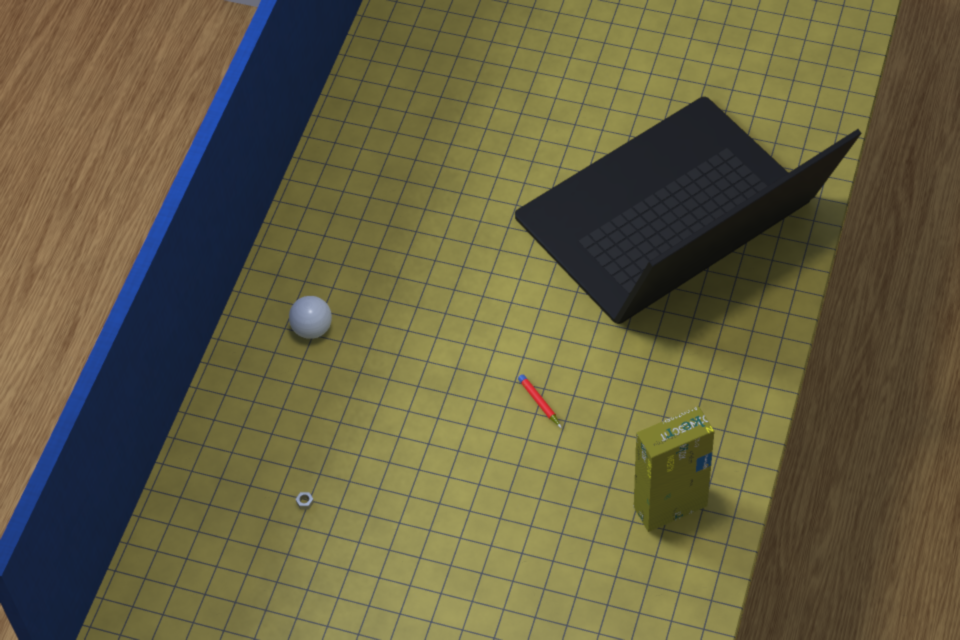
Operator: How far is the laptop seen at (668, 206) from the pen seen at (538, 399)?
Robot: 36 centimetres
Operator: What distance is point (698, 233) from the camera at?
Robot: 265 centimetres
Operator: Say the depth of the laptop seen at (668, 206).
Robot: 293 centimetres
